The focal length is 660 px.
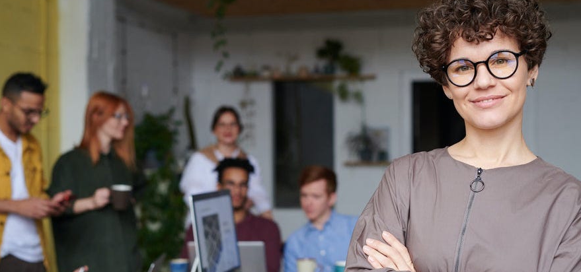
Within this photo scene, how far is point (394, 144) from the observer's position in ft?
22.6

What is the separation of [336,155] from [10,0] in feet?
12.5

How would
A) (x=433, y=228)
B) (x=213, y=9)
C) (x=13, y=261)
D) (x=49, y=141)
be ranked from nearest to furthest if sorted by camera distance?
(x=433, y=228) < (x=13, y=261) < (x=49, y=141) < (x=213, y=9)

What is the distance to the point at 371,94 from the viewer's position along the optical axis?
6920mm

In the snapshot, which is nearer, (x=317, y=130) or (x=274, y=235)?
(x=274, y=235)

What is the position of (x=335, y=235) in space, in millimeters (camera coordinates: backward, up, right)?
(-3399, -511, 231)

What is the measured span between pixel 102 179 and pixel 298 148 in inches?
163

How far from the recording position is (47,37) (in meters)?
4.50

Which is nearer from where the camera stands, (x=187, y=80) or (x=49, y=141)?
(x=49, y=141)

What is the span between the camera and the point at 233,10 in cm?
666

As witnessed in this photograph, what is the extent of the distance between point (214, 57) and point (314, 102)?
1.23 metres

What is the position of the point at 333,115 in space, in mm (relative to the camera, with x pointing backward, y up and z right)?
(-7112, 217, 463)

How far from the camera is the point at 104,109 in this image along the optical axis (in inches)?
130

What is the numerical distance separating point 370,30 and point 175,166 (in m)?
2.47

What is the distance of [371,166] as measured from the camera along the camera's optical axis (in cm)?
689

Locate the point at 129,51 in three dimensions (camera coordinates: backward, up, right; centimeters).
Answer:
(-615, 78, -149)

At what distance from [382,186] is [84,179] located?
7.09 feet

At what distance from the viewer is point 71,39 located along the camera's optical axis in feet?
15.0

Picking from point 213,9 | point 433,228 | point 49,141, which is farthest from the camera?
point 213,9

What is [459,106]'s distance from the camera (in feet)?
4.46

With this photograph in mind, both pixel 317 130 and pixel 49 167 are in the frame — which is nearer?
pixel 49 167

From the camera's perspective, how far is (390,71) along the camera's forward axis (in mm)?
6900

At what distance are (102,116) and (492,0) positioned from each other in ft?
7.87
